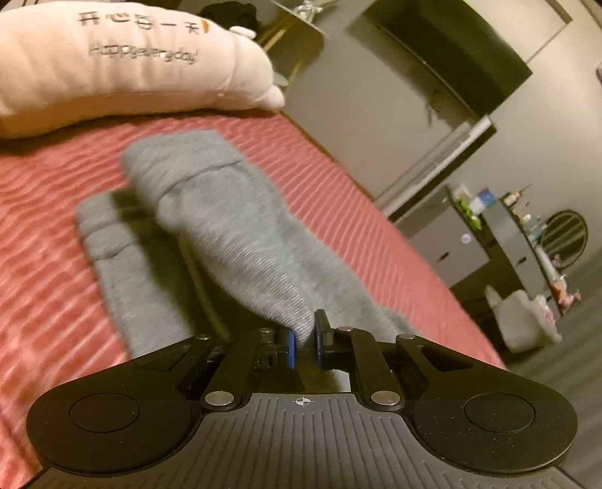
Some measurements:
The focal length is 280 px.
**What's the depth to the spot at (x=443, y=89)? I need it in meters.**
1.51 m

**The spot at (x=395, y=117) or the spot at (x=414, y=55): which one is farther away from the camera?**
the spot at (x=395, y=117)

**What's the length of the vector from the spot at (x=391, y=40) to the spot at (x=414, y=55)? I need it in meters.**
0.23 m

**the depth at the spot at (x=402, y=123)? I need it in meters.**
1.75 m

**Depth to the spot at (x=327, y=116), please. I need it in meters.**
1.91 m

